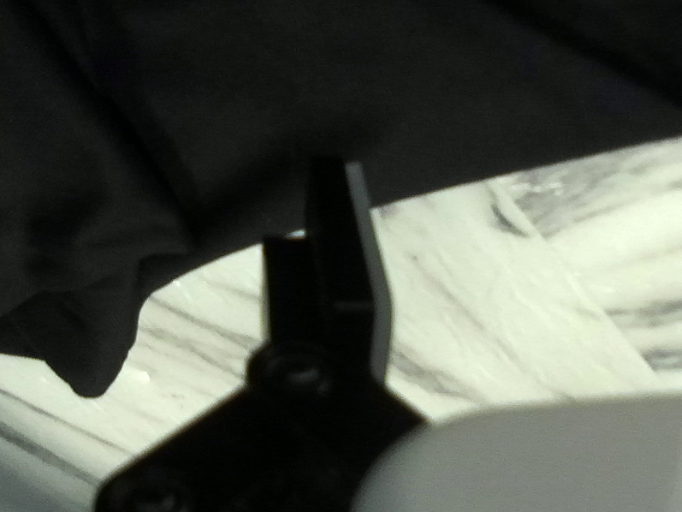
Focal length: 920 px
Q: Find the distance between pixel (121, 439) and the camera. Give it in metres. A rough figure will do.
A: 0.38 m.
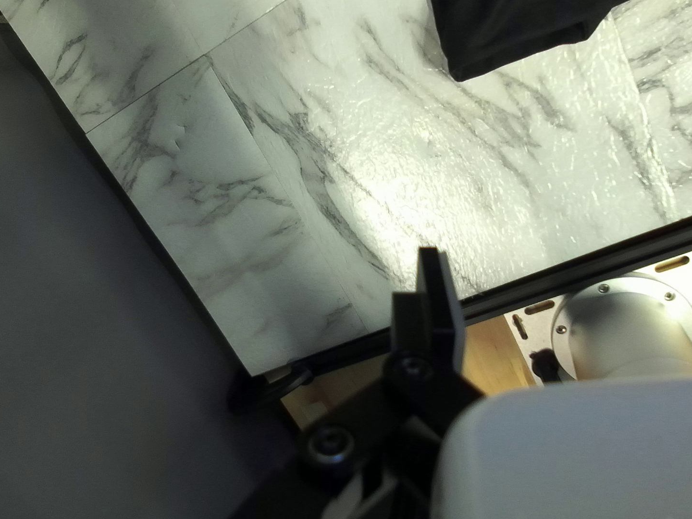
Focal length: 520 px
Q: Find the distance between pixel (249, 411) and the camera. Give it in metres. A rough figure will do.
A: 0.58 m.
